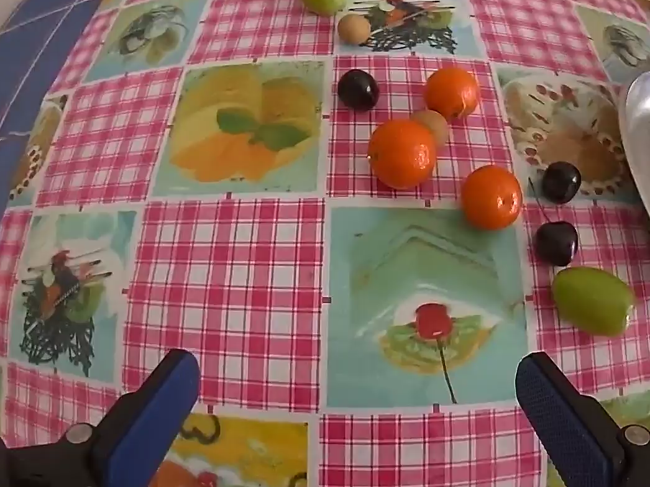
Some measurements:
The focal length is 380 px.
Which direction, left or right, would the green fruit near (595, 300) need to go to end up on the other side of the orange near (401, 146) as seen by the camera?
left
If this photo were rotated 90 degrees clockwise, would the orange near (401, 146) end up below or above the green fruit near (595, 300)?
above
